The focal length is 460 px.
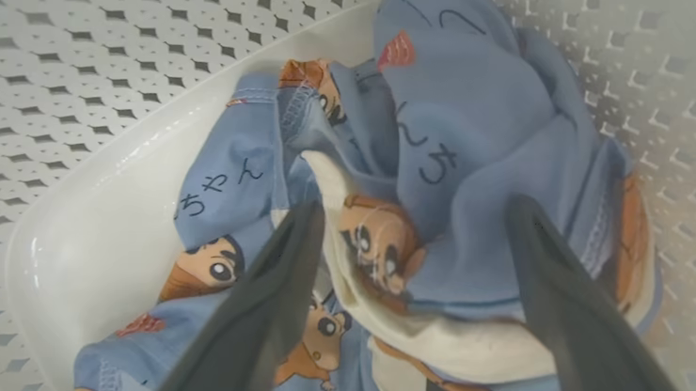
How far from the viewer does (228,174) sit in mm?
201

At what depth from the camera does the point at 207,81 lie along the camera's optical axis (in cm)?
19.8

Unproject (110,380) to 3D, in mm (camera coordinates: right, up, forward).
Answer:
(-95, -74, 213)

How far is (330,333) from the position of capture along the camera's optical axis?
0.193 metres

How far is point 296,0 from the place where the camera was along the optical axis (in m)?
0.168

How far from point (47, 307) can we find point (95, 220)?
43mm

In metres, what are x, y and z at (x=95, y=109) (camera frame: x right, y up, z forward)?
(-0.092, 0.032, 0.181)

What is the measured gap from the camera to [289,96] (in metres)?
0.190

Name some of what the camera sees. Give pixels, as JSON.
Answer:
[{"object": "clothes", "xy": [466, 158]}]

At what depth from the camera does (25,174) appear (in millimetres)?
194

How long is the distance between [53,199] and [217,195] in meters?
0.071

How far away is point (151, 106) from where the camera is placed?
7.72 inches

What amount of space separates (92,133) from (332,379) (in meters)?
0.135

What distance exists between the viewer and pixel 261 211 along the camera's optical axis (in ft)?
0.655

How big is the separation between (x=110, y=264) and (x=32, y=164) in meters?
0.056
